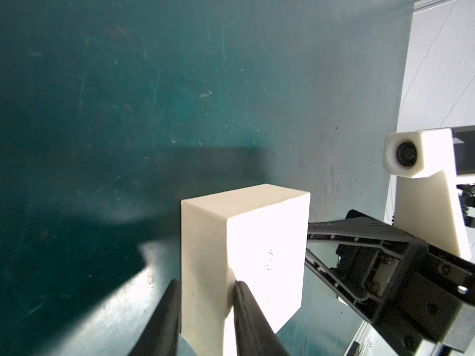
Relative to the gripper, the white box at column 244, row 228 is on the right.
To be level with the white box, the gripper must still advance 12 mm.
Per the wrist feed, pointing the jaws at the white box needs a move up.
